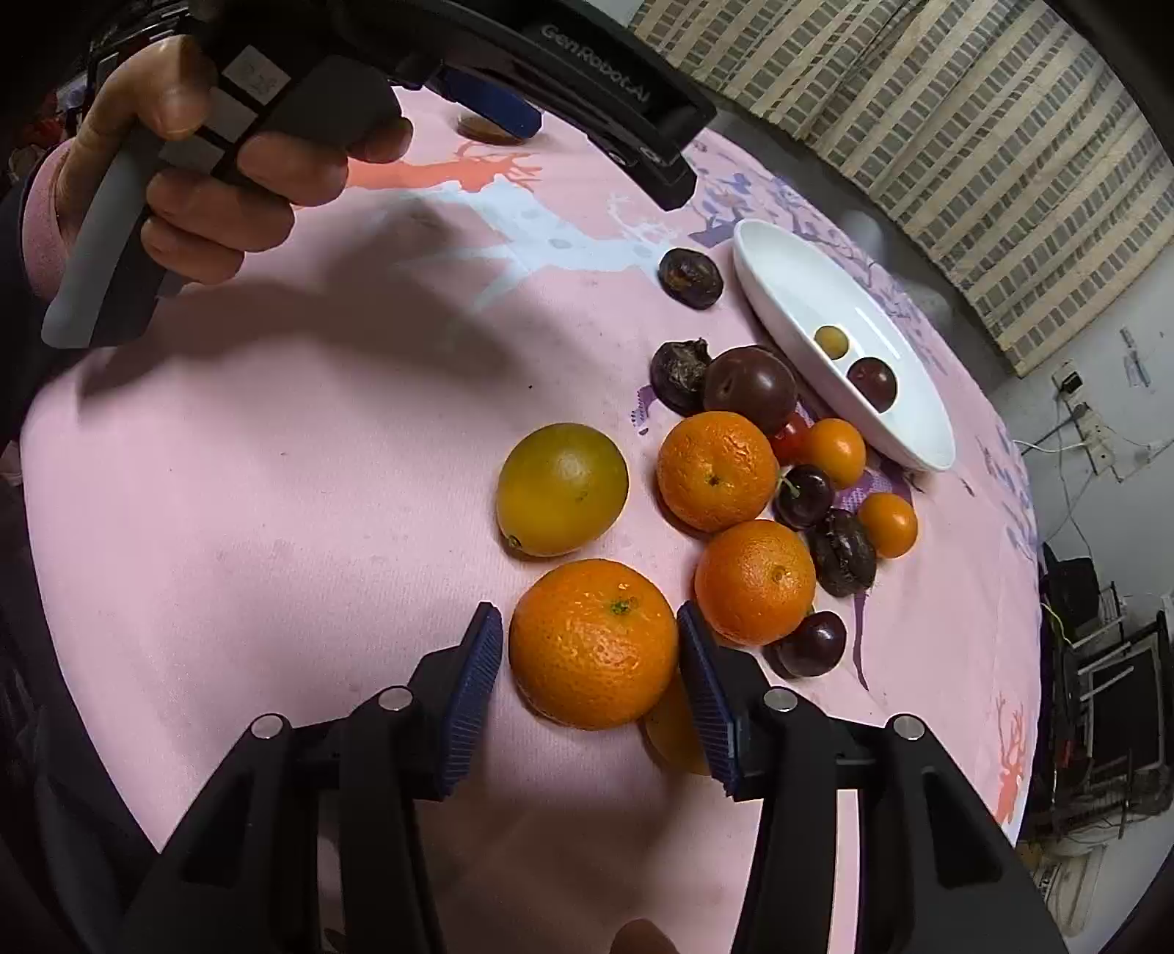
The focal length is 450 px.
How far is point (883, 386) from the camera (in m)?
0.248
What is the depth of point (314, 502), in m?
0.116
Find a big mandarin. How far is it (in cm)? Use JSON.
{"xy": [593, 643], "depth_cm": 9.9}
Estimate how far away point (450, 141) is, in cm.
25.5
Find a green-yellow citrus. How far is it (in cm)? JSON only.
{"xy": [562, 489], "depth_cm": 12.0}
